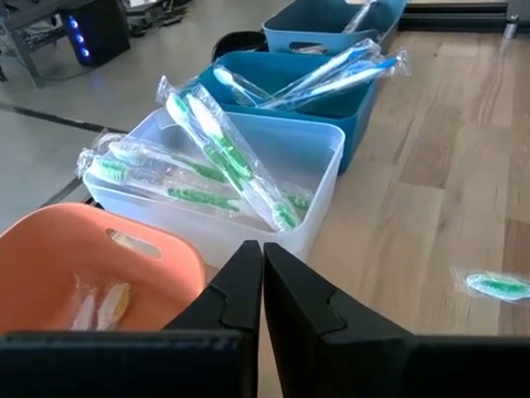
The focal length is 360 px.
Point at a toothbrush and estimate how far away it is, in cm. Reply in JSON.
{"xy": [506, 287], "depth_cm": 23.2}
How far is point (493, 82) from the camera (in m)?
0.425
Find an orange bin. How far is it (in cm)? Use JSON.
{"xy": [8, 293], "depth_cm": 23.4}
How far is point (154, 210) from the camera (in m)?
0.277
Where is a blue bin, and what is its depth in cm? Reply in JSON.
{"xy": [289, 37], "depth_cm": 43.8}
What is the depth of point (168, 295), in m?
0.248
